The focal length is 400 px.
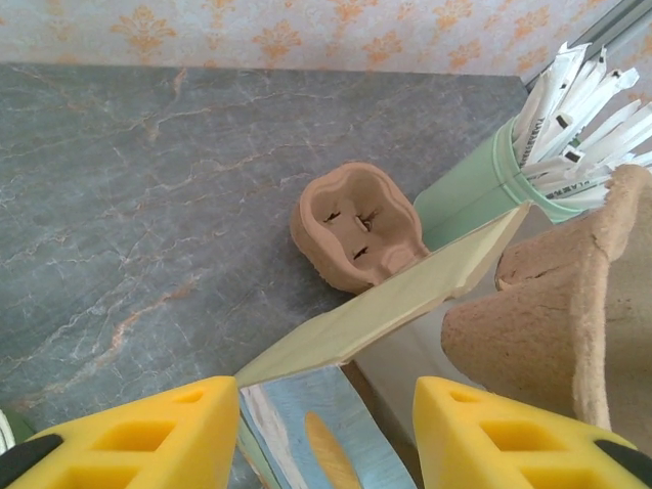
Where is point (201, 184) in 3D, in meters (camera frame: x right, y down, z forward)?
(-0.124, -0.060, 0.398)

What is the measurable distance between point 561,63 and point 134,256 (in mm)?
344

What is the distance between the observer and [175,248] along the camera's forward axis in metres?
0.366

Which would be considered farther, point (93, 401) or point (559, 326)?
point (93, 401)

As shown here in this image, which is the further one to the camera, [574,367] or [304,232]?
[304,232]

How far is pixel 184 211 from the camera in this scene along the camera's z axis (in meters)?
0.382

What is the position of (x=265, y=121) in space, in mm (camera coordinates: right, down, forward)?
(-68, -140, 454)

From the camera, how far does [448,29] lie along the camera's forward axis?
1.712 ft

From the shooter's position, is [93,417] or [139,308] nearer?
[93,417]

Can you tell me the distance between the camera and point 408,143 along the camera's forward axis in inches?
20.64

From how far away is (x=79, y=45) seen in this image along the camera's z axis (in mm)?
387

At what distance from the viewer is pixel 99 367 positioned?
12.25 inches

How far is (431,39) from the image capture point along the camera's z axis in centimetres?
53.0

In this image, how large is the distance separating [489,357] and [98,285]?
324 mm

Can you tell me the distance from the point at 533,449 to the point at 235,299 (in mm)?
323

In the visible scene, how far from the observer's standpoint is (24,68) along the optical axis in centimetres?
37.5

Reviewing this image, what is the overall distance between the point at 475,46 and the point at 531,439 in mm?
618

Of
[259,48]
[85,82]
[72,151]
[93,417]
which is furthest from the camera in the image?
[259,48]

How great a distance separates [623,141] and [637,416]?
0.309 metres

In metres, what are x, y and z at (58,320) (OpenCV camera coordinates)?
(-0.211, 0.060, 0.312)

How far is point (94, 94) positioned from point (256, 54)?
0.591ft

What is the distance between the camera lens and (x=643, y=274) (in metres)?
0.128

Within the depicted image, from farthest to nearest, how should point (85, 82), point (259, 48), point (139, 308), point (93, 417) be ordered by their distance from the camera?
point (259, 48) → point (85, 82) → point (139, 308) → point (93, 417)
